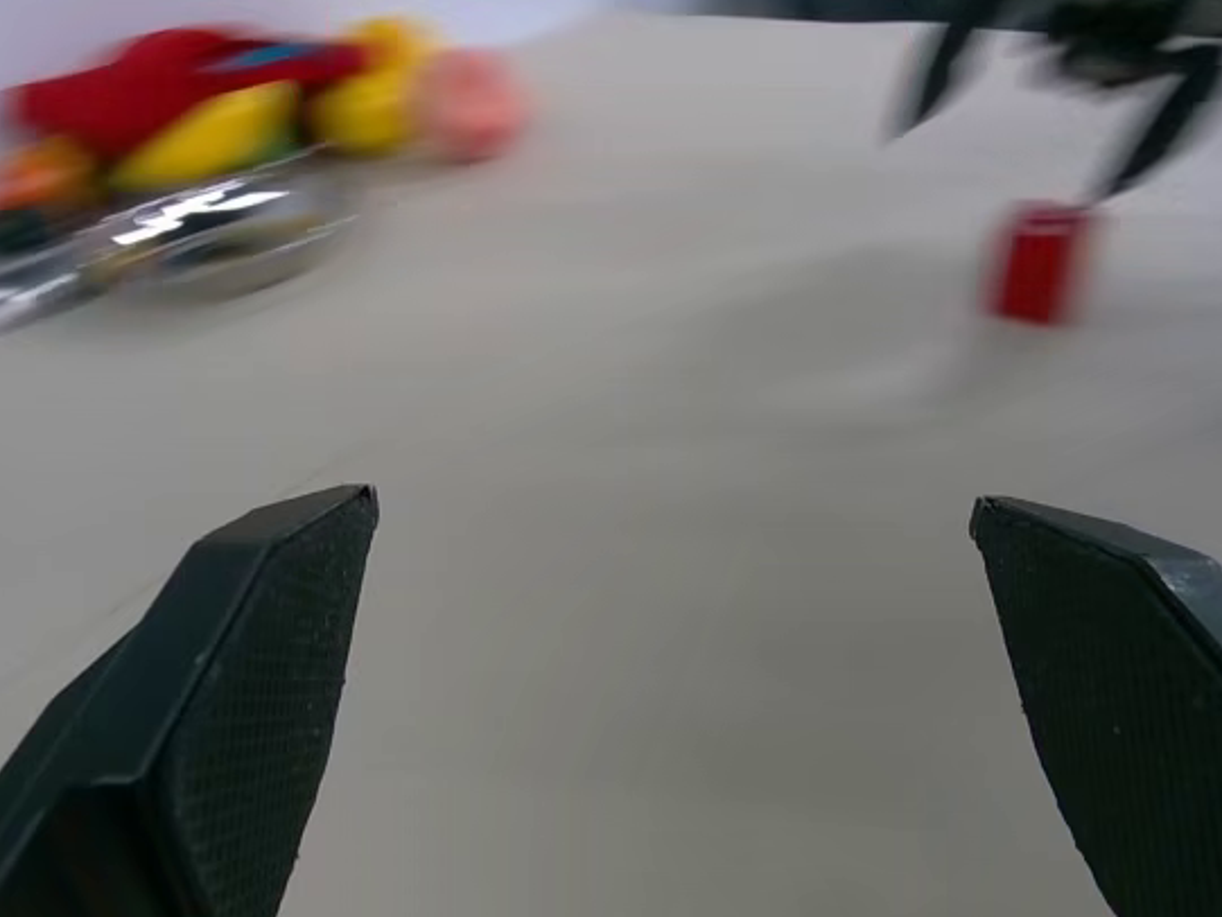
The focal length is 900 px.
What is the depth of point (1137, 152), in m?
0.346
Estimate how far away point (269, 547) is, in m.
0.074
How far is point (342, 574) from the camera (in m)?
0.093
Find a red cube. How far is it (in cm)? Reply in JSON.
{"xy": [1040, 265], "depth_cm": 34.9}
